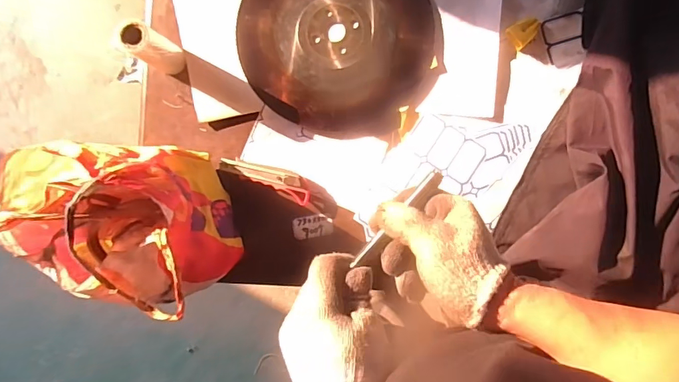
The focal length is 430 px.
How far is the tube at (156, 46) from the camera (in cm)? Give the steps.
Opposite edges: (119, 29), (184, 69)
True size: about 11.2 cm
Size in the image = sqrt((184 - 119)^2 + (69 - 29)^2) = 76 px
Distance from the camera = focal length * true size / size in the image = 430 * 11.2 / 76 = 63.4 cm
